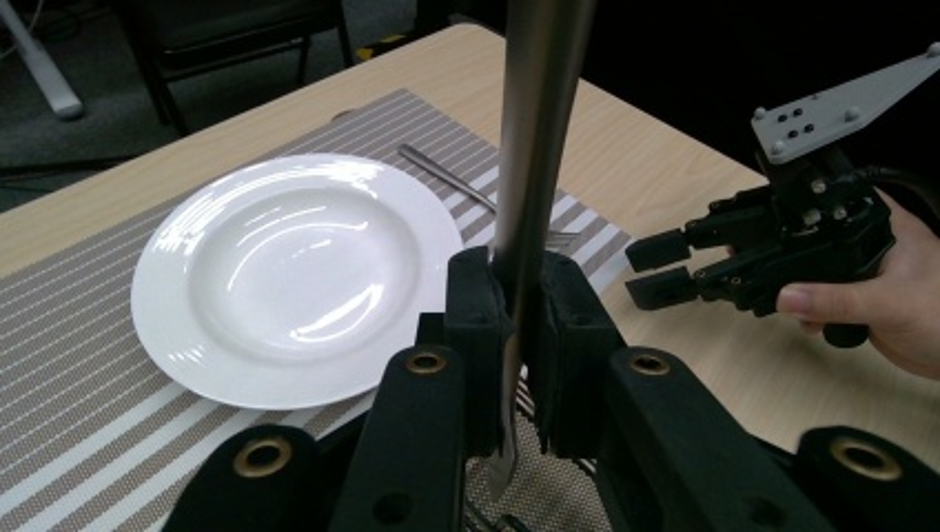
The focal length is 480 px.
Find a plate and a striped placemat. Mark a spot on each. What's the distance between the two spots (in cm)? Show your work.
Plate: pixel (291, 271), depth ≈ 34.5 cm
Striped placemat: pixel (111, 435), depth ≈ 27.4 cm
Offset across the image ≈ 12.2 cm
Depth offset = 34.5 − 27.4 = 7.1 cm
Total distance = √(offset across the image² + depth offset²) = √(12.2² + 7.1²) = 14.1 cm
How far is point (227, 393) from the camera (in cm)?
26.1
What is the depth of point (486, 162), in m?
0.448
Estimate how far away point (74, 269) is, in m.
0.341
